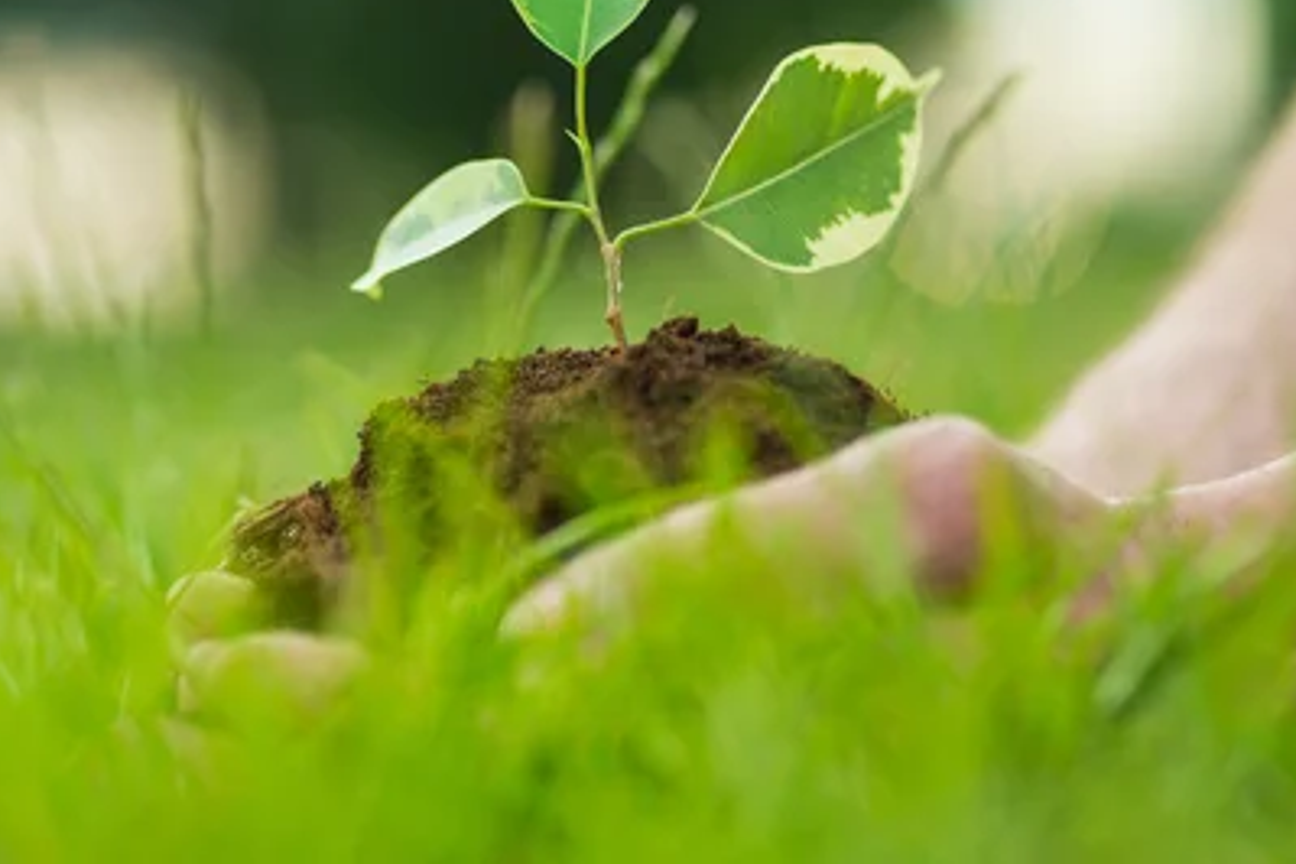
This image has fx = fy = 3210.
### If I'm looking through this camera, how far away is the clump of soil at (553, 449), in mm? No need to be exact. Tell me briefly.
Looks like 430 mm.

